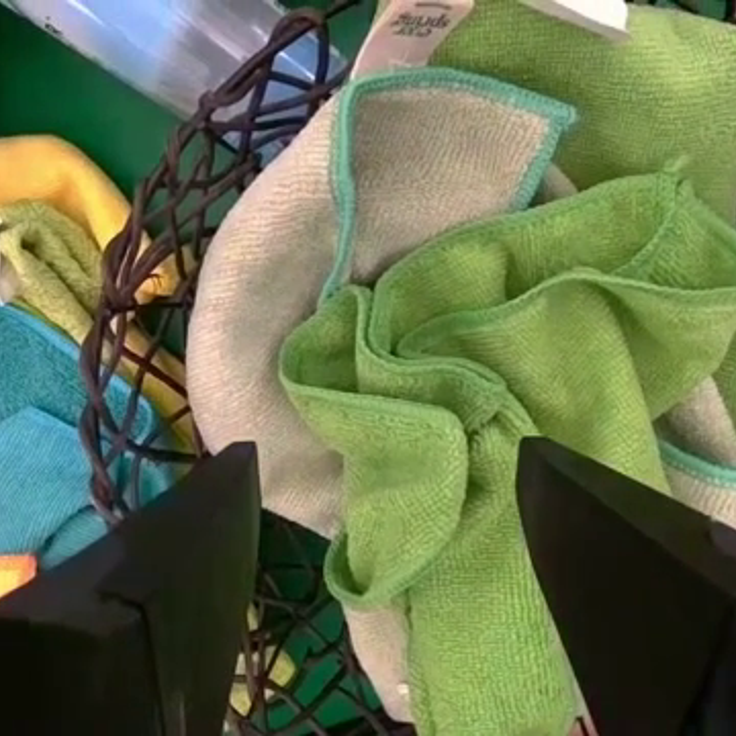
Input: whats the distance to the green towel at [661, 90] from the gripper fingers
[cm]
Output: 15.8 centimetres away.
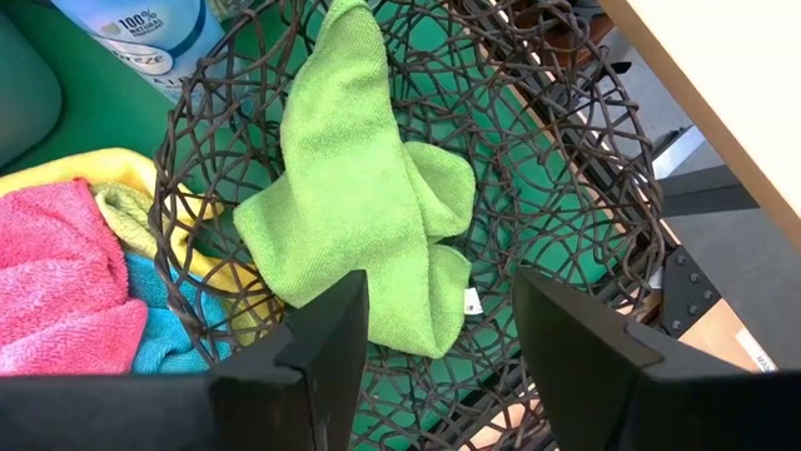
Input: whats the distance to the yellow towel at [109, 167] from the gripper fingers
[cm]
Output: 30.1 centimetres away.
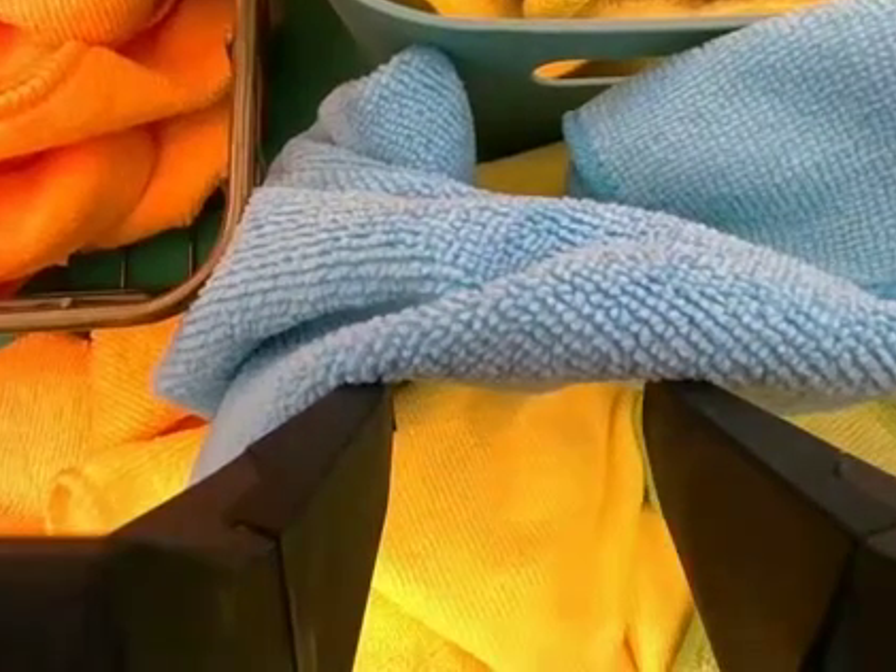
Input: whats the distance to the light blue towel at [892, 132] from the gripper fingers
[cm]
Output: 7.5 centimetres away.
